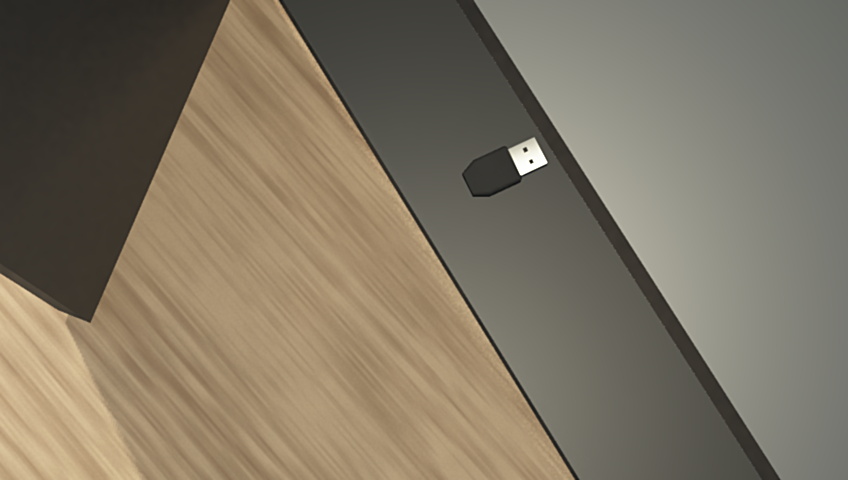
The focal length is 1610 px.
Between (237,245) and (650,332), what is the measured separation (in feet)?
0.552

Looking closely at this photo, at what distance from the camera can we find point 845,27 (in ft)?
1.073

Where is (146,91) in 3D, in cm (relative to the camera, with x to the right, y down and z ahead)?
(-10.2, -5.4, 58.8)

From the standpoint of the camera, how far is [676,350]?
24.65 inches

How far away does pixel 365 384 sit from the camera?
0.638m

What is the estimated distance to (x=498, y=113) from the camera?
642 mm

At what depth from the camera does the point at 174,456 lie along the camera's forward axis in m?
0.632

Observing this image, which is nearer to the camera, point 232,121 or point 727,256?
point 727,256

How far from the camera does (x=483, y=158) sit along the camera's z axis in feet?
2.070

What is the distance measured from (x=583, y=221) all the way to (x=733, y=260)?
31.7 centimetres

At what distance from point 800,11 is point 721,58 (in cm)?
1.9

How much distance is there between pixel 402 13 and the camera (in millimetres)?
649

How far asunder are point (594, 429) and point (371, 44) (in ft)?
0.581

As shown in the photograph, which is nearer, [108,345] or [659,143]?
[659,143]

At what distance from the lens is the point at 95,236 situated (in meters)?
0.595

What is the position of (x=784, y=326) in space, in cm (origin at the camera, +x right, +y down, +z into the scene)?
(7.1, 1.7, 31.6)

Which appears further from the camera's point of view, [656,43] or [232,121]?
[232,121]
